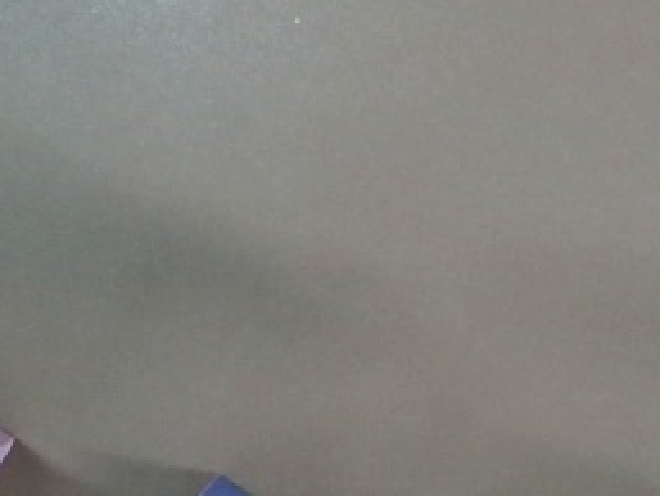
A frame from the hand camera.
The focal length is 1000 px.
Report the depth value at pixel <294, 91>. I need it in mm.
approx. 311 mm
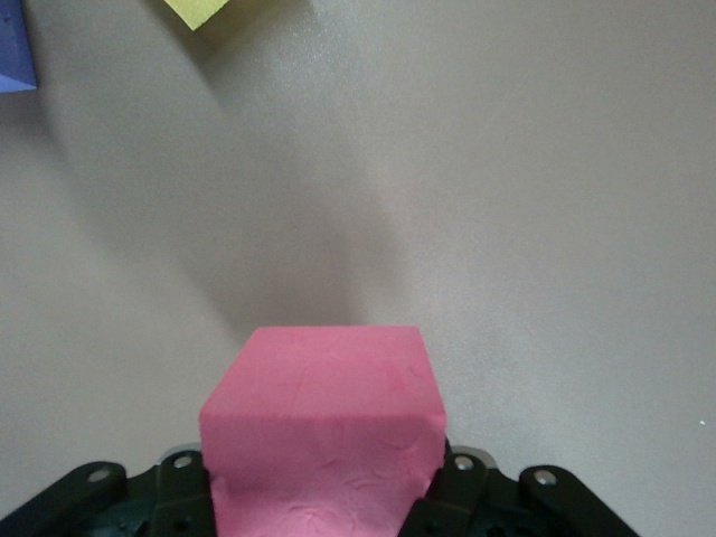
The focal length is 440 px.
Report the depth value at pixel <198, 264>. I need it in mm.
approx. 221 mm
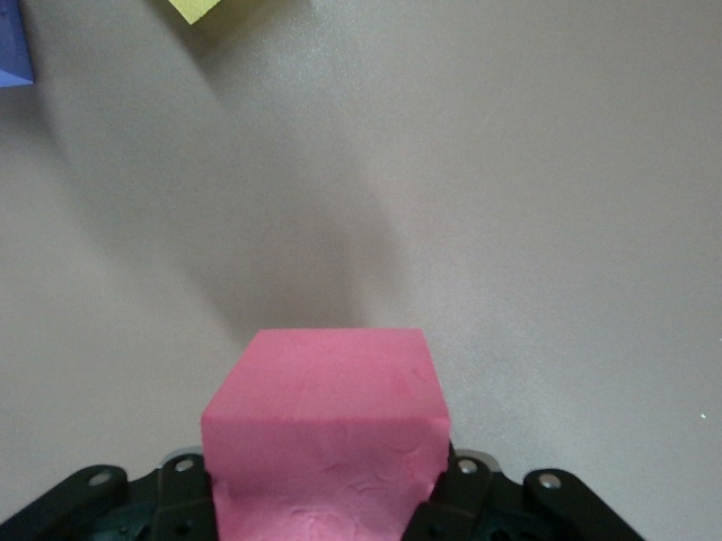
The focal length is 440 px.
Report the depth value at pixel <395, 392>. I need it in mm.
approx. 116 mm
